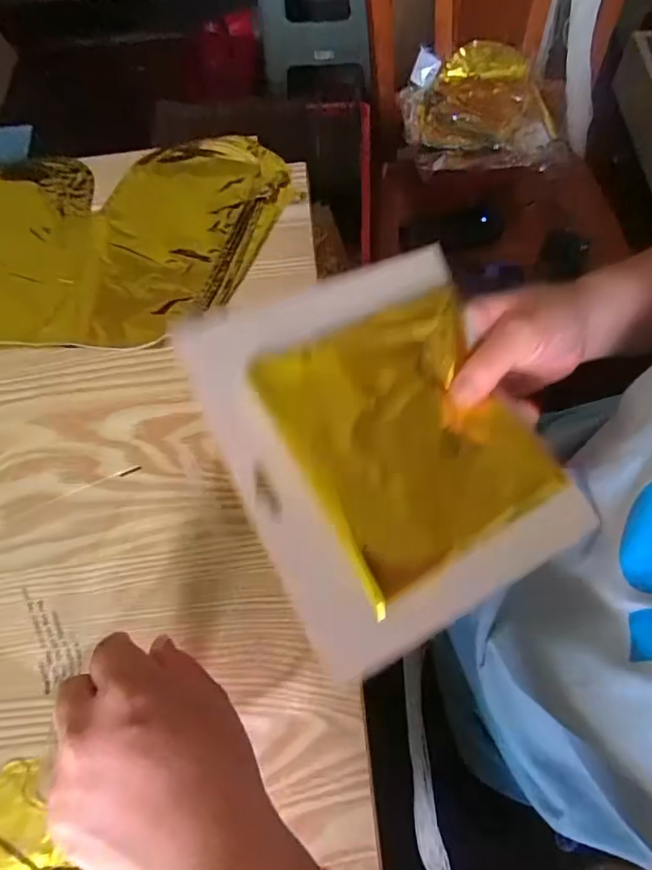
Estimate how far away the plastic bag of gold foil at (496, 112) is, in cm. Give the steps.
Edge pixels: (403, 131), (563, 131)
Real span ≈ 26.5 cm
Span in pixels = 563 − 403 = 160 px
Focal length ≈ 490 px
Distance = focal length × real span ÷ span in pixels = 490 × 26.5 ÷ 160 = 81.2 cm
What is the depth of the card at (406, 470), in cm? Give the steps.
Edge pixels: (221, 313), (417, 647)
Real span ≈ 20.5 cm
Span in pixels = √((417 − 221)² + (647 − 313)²) = 387 px
Distance = focal length × real span ÷ span in pixels = 490 × 20.5 ÷ 387 = 26.0 cm
